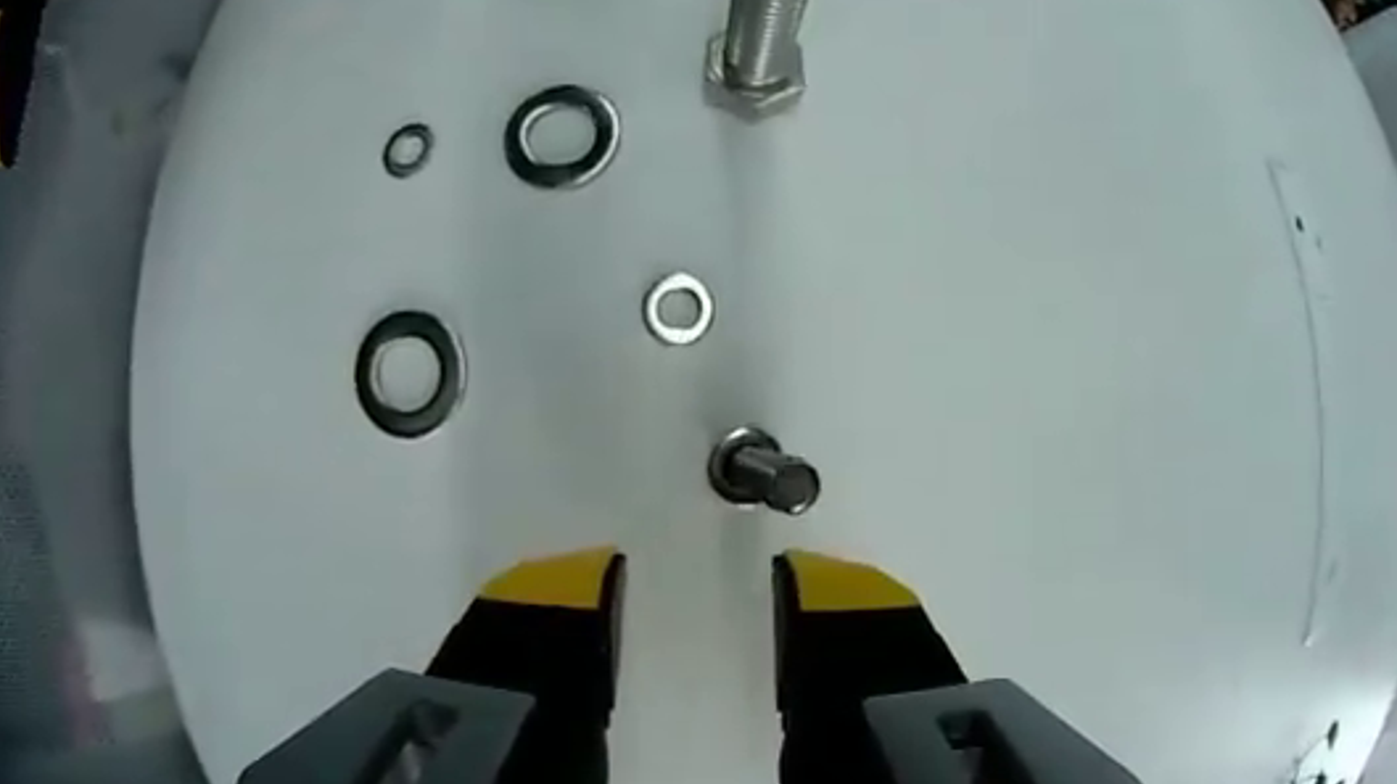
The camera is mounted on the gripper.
The large bolt located at (756, 54) lies at roughly 5.5 inches from the camera.
Width-wise, the small washer located at (682, 283) comes in at 0.7 inches.
